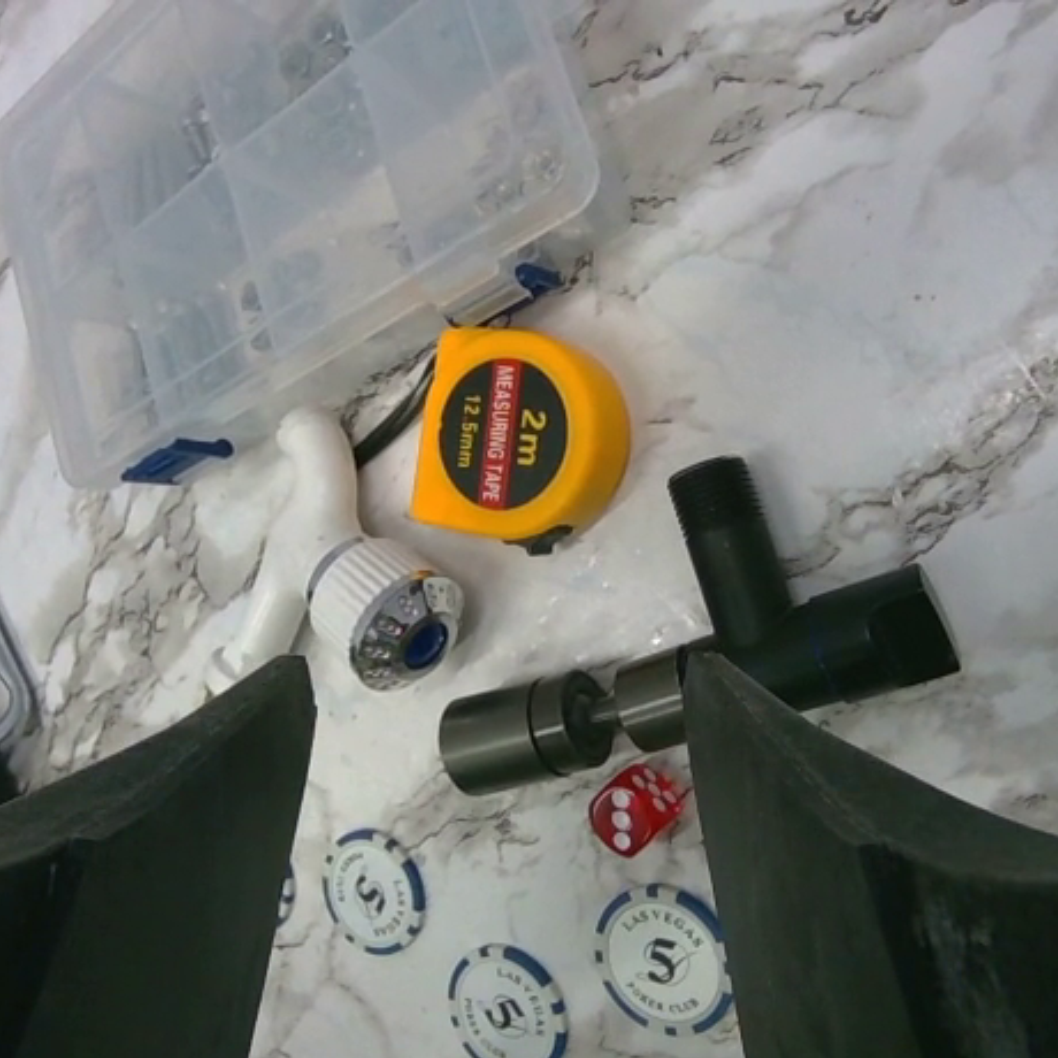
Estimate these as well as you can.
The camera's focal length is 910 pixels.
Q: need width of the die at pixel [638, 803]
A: 2.3 cm
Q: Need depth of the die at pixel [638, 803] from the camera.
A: 22.9 cm
